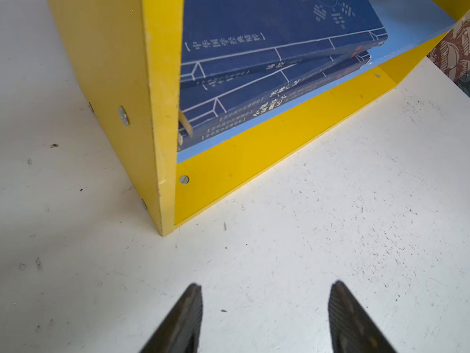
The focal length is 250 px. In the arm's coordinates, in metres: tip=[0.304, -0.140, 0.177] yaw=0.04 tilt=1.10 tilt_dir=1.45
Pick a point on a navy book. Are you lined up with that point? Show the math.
Navy book: pixel (278, 7)
Going straight down, the gripper lands at: (210, 320)
Offset right in the picture ≈ 0.003 m
Offset up in the picture ≈ 0.151 m
Picture right, in the arm's axes = (cos(yaw), sin(yaw)) = (cos(0.04), sin(0.04)) = (0.999, 0.040)
Picture up, in the arm's axes = (-sin(yaw), cos(yaw)) = (-0.040, 0.999)
Move = offset right × picture right + offset up × picture up = 0.003 × (0.999, 0.040) + 0.151 × (-0.040, 0.999) = (-0.003, 0.151) m
New position = tip + move = (0.304, -0.140) + (-0.003, 0.151) = (0.301, 0.011) m
Length of the move = √((-0.003)² + 0.151²) = 0.151 m
Lined up (within 0.02 m)? 0.151 ≥ 0.02, so no
